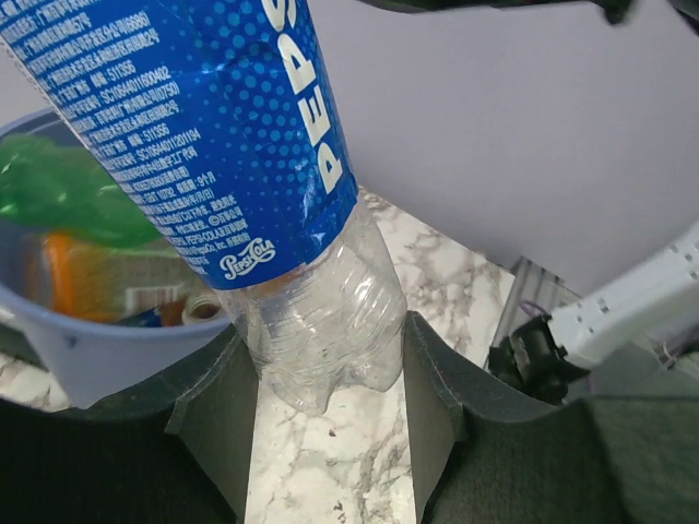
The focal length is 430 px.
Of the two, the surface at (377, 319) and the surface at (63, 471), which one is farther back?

the surface at (377, 319)

